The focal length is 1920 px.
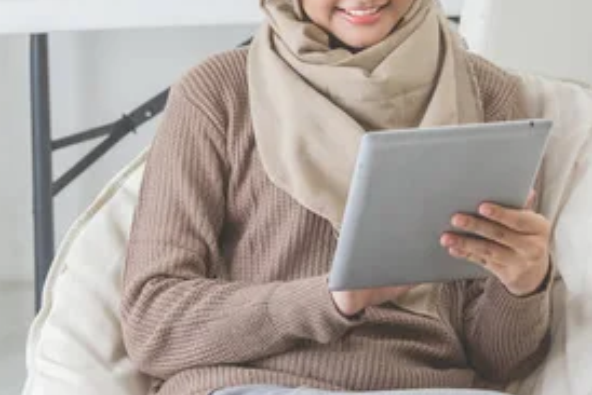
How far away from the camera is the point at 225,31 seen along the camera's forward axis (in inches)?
141

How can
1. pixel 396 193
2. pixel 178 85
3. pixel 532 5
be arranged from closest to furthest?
pixel 396 193 < pixel 178 85 < pixel 532 5

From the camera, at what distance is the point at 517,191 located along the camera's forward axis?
1686 mm

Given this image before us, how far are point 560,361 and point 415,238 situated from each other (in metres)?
0.31

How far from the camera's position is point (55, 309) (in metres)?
1.92

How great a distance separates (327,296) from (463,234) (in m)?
0.14

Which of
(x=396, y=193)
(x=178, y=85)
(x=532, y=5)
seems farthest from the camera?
(x=532, y=5)

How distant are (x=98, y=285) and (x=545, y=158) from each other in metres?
0.48

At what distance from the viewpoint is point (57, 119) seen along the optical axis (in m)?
3.56

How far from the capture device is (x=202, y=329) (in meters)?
1.81

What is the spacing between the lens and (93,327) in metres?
1.91

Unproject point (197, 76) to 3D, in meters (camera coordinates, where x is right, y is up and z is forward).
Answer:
(-0.10, 0.12, 1.91)

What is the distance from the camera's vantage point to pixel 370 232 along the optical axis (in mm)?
1639

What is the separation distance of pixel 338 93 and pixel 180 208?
0.66 feet

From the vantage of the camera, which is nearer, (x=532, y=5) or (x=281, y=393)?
(x=281, y=393)

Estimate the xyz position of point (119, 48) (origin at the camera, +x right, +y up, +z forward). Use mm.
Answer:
(-327, 277, 3554)

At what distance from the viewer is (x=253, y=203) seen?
1883 mm

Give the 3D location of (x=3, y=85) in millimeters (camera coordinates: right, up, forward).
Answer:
(-544, 209, 3551)

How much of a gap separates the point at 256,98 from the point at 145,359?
0.28 metres

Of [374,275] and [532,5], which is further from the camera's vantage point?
[532,5]

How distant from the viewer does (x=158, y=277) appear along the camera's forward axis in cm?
183

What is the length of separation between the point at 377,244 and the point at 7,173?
2.05m

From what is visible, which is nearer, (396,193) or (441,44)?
(396,193)
